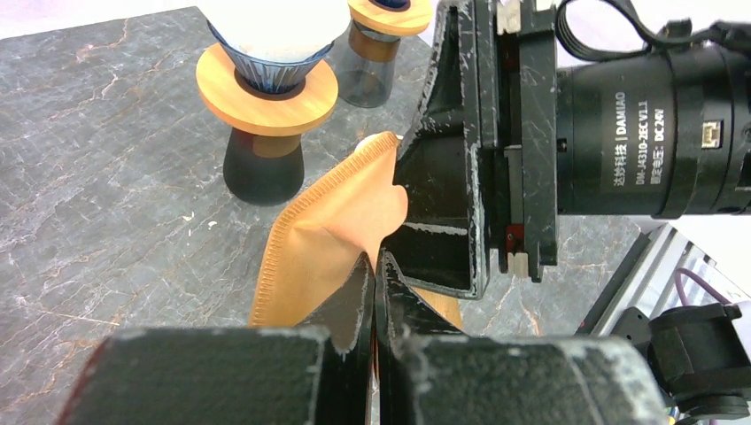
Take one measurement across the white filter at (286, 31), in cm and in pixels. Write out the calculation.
True size ≈ 8.8 cm
Endpoints: (217, 31), (344, 31)
Size in the image = 344 − 217 = 127 px
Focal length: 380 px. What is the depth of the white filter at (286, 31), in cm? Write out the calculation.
Depth = focal length × true size / size in the image = 380 × 8.8 / 127 = 26.3 cm
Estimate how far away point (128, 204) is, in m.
0.387
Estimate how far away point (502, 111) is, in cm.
12.8
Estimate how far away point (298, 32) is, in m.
0.261
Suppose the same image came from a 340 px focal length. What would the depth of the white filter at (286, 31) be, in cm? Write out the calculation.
Depth = focal length × true size / size in the image = 340 × 8.8 / 127 = 23.6 cm
